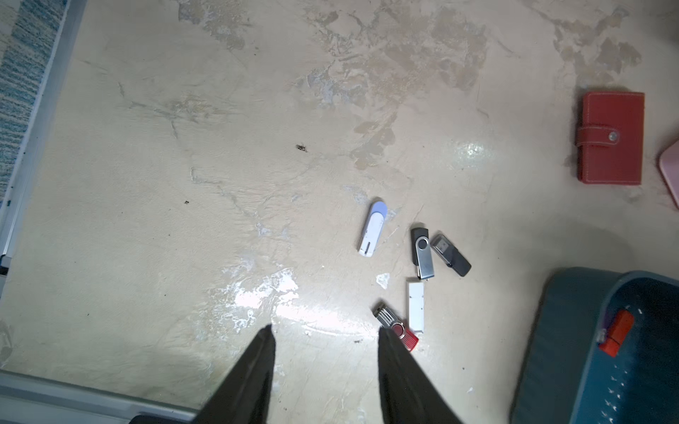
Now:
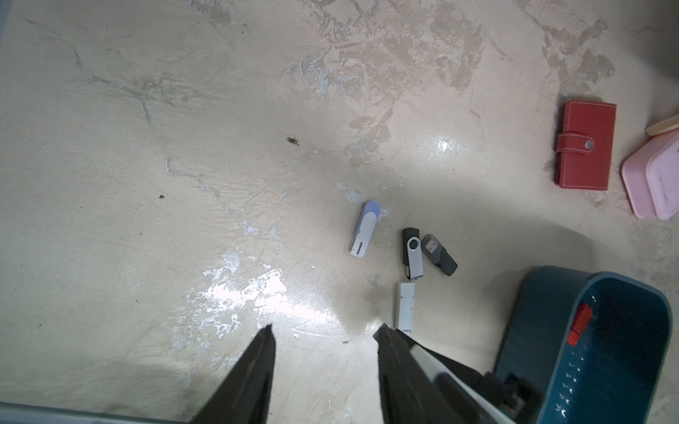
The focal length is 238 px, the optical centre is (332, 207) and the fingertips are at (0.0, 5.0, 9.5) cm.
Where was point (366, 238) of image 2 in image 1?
[374, 238]
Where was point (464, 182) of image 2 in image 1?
[475, 180]
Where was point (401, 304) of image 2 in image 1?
[411, 304]
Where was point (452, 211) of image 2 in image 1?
[463, 211]
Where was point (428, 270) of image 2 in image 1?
[440, 270]
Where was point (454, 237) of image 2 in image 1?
[467, 237]
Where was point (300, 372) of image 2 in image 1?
[313, 369]
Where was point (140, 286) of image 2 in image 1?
[168, 282]
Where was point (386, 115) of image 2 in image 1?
[390, 119]
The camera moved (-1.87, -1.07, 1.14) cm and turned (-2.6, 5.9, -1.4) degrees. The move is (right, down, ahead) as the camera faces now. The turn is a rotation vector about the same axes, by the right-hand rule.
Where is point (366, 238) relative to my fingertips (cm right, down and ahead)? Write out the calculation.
Same point in image 1: (374, 238)
Lens distortion: small
With the camera's turn undone = (374, 238) rotated by (2.6, -5.9, 1.4) degrees = (348, 227)
Disparity in x = 348 - 366 = -18 px
Pixels from centre = 348 - 332 = 16 px
Depth = (focal length * move right - pixels from centre * move ahead) / disparity = (238 * (-1.87) - 16 * 1.14) / (-18) = (-445.06 - 18.24) / (-18) = -463.3 / (-18) = 25.7 cm
Right of the camera ~ 3.7 cm
Down from the camera ~ 3.2 cm
From the fingertips = (right, down, depth) - fingertips = (3.7, 3.2, 25.7) - (0.0, 5.0, 9.5) = (3.7, -1.8, 16.2) cm
Between the fingers? no
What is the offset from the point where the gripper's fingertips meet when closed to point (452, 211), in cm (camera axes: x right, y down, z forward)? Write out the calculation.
Same point in image 1: (463, 211)
Lens distortion: small
With the camera's turn undone = (463, 211) rotated by (2.6, -5.9, 1.4) degrees = (433, 203)
Disparity in x = 433 - 452 = -19 px
Pixels from centre = 433 - 332 = 101 px
Depth = (focal length * move right - pixels from centre * move ahead) / disparity = (238 * (-1.87) - 101 * 1.14) / (-19) = (-445.06 - 115.14) / (-19) = -560.2 / (-19) = 29.5 cm
Right of the camera = (x - centre x) * depth / focal length = (452 - 332) * 29.5 / 238 = 14.9 cm
Down from the camera = (y - centre y) * depth / focal length = (211 - 207) * 29.5 / 238 = 0.5 cm
From the fingertips = (right, down, depth) - fingertips = (14.9, 0.5, 29.5) - (0.0, 5.0, 9.5) = (14.9, -4.5, 20.0) cm
Between the fingers? no
